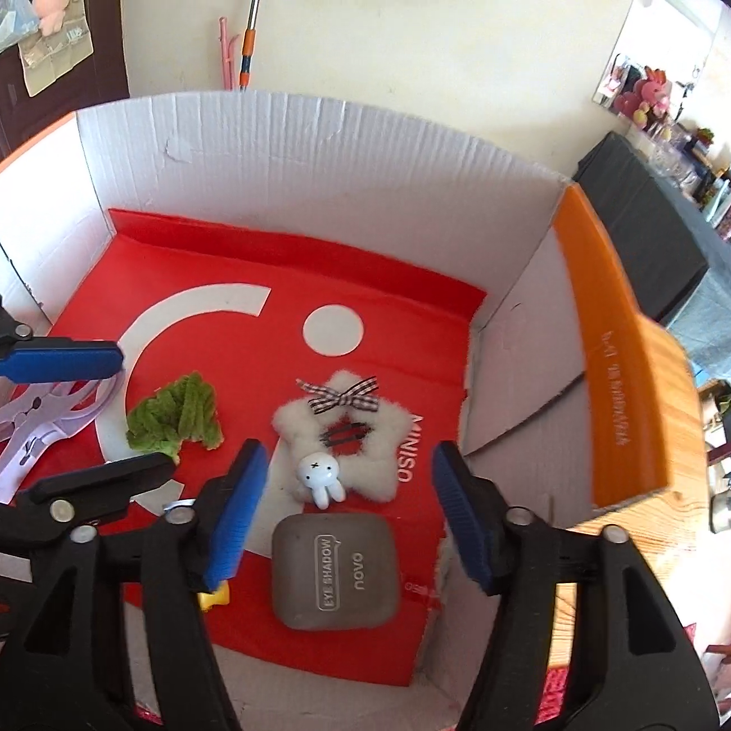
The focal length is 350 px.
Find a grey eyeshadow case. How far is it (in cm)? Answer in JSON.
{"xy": [335, 573], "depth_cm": 10.6}
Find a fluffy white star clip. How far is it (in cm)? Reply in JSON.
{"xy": [343, 444], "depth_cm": 14.7}
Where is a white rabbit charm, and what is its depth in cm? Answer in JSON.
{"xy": [319, 477], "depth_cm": 12.8}
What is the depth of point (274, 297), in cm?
19.0
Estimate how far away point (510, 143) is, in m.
0.862
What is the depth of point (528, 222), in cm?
13.1
